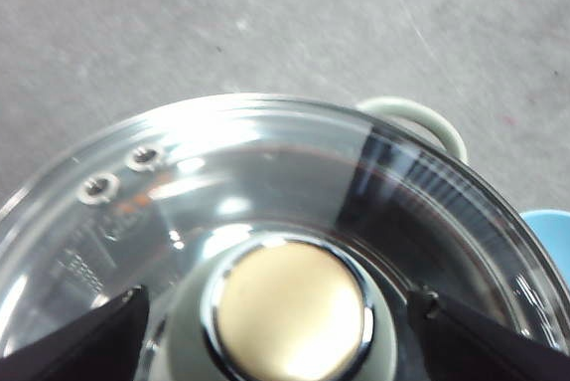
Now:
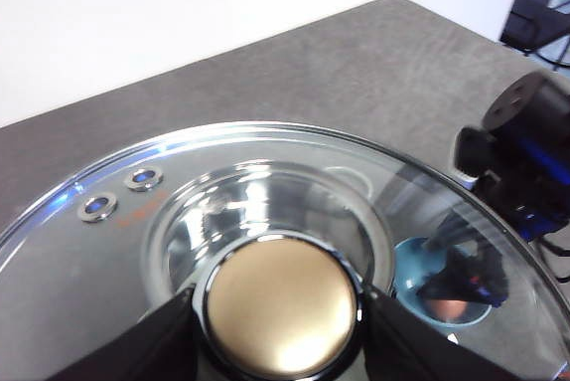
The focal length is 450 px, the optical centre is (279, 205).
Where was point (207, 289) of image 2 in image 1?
moved
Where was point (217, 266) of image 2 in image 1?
moved
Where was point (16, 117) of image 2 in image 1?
out of view
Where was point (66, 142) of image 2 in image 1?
out of view
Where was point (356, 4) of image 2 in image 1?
out of view
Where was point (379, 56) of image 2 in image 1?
out of view
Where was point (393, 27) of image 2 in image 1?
out of view
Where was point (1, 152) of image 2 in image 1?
out of view
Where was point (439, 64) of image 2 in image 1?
out of view
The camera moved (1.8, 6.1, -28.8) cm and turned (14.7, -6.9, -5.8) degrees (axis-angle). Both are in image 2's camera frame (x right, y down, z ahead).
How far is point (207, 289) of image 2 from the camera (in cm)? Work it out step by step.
Match in image 1: it moved, so can't triangulate
Depth by eye ≈ 10.8 cm
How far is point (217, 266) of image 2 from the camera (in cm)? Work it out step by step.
Match in image 1: it moved, so can't triangulate
Depth by eye ≈ 11.1 cm
